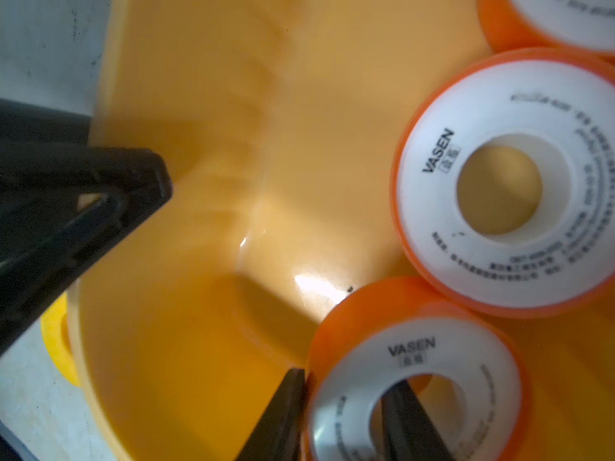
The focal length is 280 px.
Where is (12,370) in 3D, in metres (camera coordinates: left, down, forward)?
(0.239, 0.106, 0.252)

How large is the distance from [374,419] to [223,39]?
12.0 centimetres

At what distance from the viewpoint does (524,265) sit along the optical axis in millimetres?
76

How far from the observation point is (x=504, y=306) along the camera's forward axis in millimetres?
79

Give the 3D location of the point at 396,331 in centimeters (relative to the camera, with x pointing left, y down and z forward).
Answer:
(-2.2, 2.3, 6.7)

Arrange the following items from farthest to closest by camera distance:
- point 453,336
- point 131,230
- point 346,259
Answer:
1. point 346,259
2. point 131,230
3. point 453,336

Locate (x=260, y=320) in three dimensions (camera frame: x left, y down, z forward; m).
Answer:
(0.022, 0.042, 0.142)

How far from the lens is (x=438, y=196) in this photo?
0.082m

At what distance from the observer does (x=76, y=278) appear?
8.5 cm

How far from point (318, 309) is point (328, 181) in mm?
55

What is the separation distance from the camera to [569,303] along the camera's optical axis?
72 millimetres

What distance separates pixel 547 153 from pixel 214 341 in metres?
0.143

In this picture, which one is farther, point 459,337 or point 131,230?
point 131,230

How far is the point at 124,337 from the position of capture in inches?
4.11

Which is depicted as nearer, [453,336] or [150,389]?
[453,336]

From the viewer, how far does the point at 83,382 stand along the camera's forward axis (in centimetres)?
9.7

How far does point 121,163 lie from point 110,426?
78 millimetres

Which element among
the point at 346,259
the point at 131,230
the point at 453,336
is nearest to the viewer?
the point at 453,336

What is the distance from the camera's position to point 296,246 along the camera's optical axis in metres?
0.130

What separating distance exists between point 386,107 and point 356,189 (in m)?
0.033

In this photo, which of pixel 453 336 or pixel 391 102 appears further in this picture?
pixel 391 102

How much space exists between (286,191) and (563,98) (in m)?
0.100

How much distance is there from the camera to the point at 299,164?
124 millimetres
